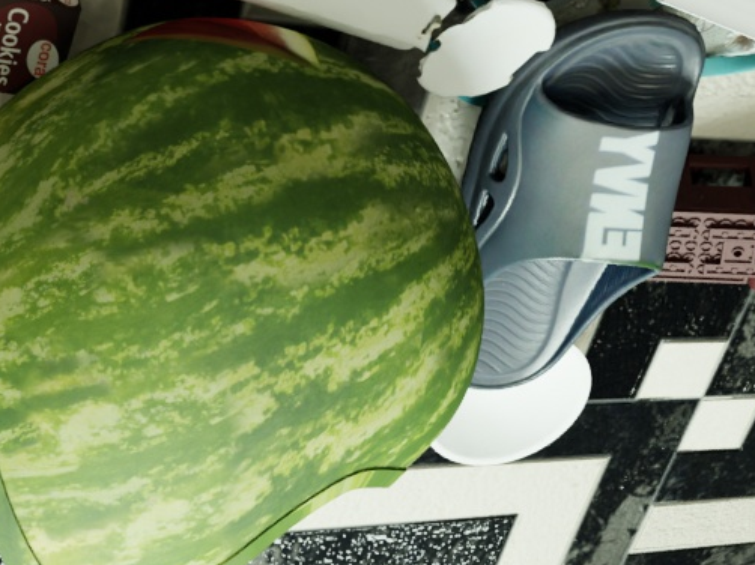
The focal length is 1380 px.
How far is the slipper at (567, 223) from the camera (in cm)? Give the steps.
Edges: (603, 13), (522, 383)
True size across the line of sight ~ 20.3 cm
Size in the image = sqrt((603 - 522)**2 + (383 - 13)**2) = 379 px
Depth = focal length * true size / size in the image = 1380 * 20.3 / 379 = 73.9 cm
